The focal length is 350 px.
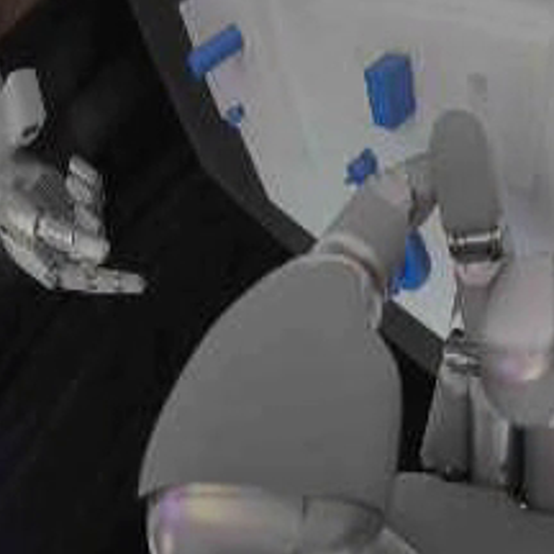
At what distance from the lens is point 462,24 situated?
0.091 metres

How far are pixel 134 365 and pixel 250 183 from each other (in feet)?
2.216

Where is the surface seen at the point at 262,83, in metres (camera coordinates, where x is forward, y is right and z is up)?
(0.242, -0.015, 0.108)

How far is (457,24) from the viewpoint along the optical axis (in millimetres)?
93

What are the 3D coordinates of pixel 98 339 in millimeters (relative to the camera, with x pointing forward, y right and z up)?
(1085, -575, -150)

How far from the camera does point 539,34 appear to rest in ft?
0.237

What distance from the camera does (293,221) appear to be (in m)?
0.441

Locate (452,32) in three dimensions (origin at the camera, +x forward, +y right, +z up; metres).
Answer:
(0.096, 0.053, 0.067)

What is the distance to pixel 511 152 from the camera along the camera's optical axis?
0.333ft

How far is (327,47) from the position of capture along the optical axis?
0.560ft

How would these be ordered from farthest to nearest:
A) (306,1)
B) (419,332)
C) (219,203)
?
(219,203) → (419,332) → (306,1)

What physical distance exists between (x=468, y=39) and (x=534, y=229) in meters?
0.073

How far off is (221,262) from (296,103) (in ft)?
2.986

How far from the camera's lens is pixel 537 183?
0.106 metres

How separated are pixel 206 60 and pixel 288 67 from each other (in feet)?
0.178

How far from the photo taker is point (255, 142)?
0.367 meters

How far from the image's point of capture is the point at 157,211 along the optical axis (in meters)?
1.327

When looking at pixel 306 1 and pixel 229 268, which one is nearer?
pixel 306 1

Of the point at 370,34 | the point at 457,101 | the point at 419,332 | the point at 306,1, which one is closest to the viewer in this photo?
the point at 457,101

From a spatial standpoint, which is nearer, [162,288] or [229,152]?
[229,152]

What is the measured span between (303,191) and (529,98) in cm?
25.4

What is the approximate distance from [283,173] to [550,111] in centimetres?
27.9

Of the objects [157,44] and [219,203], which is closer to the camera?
[157,44]
